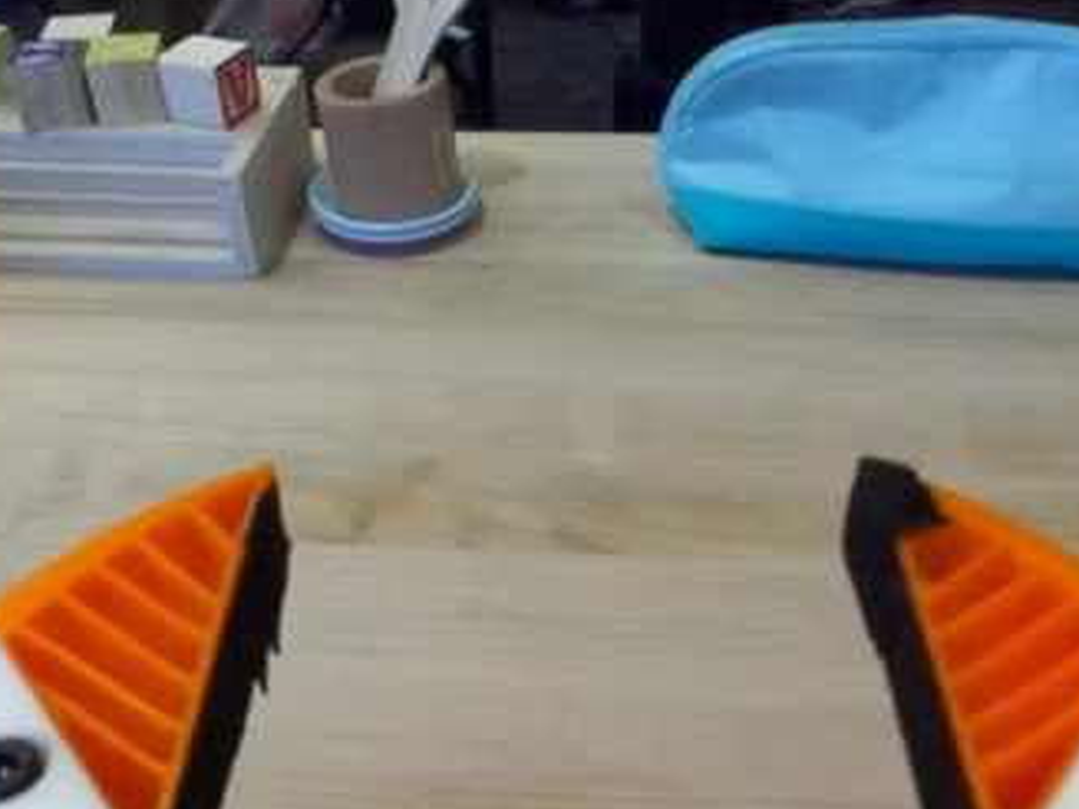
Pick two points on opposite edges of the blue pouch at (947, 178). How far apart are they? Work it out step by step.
Real size ≈ 10.1 cm
Opposite edges: (943, 266), (955, 18)
Size in the image = sqrt((955 - 943)^2 + (266 - 18)^2) = 248 px
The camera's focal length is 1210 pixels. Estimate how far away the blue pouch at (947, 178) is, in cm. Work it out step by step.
Depth = focal length * real size / size in the image = 1210 * 10.1 / 248 = 49.3 cm
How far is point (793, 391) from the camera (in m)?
0.466
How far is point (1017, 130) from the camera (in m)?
0.499
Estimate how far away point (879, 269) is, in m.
0.532
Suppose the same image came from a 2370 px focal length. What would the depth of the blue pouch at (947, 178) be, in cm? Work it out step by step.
Depth = focal length * real size / size in the image = 2370 * 10.1 / 248 = 96.5 cm
